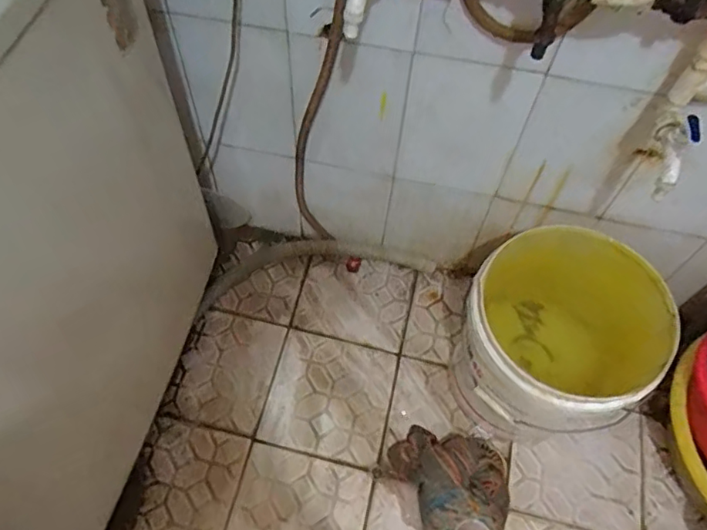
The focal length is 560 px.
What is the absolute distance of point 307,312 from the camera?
127.7cm

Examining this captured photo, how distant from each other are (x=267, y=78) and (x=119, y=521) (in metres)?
0.857

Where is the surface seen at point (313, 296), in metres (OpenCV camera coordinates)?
(-0.094, 0.074, 1.296)

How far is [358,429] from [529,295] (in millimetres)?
436

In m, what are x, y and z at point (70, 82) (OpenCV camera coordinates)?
(-0.329, -0.212, 0.635)

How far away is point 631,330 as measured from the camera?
108.8 centimetres

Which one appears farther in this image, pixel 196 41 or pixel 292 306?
pixel 292 306

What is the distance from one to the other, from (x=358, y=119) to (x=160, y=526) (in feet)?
2.750

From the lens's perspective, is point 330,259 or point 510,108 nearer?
point 510,108

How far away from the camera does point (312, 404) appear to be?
1.161 metres

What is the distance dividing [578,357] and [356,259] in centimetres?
51.9

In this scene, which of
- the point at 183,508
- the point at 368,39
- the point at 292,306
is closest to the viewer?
the point at 368,39

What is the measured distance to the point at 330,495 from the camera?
1.084 meters

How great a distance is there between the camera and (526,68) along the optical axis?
0.830 m

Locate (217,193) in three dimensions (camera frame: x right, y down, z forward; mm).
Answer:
(-304, -160, 1238)

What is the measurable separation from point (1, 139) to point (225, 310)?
73.8 centimetres

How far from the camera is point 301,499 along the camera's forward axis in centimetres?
107.4

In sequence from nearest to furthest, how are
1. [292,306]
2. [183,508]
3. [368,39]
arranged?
1. [368,39]
2. [183,508]
3. [292,306]

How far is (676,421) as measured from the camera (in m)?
1.047

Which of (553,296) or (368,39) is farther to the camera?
(553,296)

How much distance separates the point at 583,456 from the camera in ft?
3.732

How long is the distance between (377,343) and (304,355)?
0.164m

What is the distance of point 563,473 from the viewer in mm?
1122
